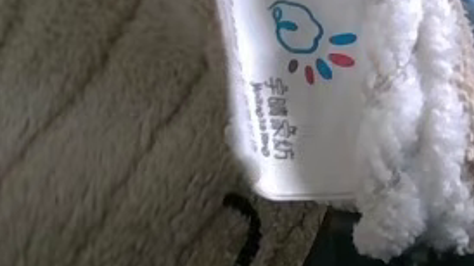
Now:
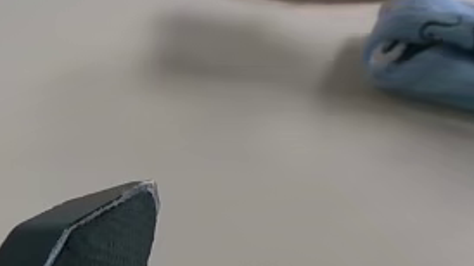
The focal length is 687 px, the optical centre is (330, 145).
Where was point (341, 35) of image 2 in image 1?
out of view
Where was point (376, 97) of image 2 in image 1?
hidden
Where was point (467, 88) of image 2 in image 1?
hidden
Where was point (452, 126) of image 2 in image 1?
hidden
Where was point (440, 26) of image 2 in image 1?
out of view
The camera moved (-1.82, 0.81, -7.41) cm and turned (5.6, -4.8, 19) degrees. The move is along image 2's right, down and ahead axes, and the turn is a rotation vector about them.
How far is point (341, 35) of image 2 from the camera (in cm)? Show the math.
In image 1: out of view, so can't triangulate
Depth ≈ 53.3 cm
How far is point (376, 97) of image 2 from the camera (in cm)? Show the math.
In image 1: hidden, so can't triangulate
Depth ≈ 43.8 cm
